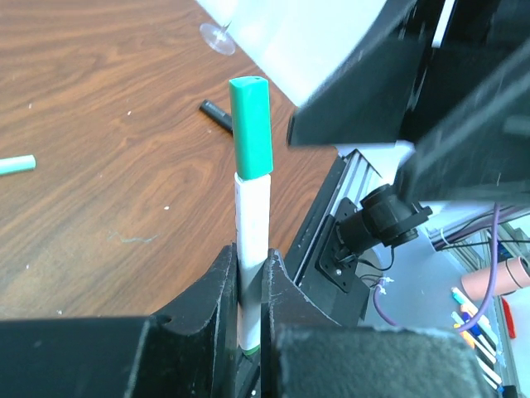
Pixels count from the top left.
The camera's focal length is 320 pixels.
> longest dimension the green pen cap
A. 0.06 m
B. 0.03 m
B. 0.03 m
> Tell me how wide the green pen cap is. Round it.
0.01 m
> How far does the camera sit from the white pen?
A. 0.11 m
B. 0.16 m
A. 0.11 m
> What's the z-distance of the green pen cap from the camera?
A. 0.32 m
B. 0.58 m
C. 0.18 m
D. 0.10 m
D. 0.10 m
